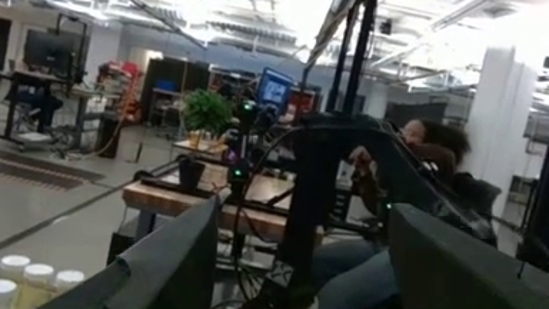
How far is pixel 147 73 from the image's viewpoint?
5.345m

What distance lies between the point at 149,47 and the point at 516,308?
5665 mm

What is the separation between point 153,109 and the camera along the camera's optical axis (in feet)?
17.729

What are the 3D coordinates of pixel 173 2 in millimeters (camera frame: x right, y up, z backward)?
(-1147, 1730, -5207)

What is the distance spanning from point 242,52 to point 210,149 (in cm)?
335.8

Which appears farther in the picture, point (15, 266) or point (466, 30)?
point (466, 30)

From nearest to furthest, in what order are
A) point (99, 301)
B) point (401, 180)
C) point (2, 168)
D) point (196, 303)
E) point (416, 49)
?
point (99, 301)
point (196, 303)
point (401, 180)
point (2, 168)
point (416, 49)

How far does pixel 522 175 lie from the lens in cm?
475.6

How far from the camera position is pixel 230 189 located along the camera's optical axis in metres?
1.861

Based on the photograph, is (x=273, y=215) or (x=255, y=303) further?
(x=273, y=215)

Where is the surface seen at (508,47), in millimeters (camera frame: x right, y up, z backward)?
(2392, 1091, -4723)

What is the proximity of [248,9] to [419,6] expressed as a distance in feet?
6.137

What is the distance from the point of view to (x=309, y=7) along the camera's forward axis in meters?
5.212

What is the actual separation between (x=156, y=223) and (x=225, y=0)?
390.7 centimetres

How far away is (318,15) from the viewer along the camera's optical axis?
5232 millimetres

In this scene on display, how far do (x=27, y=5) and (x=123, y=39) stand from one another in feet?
3.770

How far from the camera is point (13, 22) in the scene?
521.6cm

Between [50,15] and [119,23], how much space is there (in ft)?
2.539

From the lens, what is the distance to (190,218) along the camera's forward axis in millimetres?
93

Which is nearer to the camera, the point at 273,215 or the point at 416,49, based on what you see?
the point at 273,215

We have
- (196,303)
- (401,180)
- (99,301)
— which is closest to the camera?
(99,301)

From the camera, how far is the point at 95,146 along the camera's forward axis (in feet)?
17.713

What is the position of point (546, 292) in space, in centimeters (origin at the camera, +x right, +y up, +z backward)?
(3.8, -1.9, -6.5)
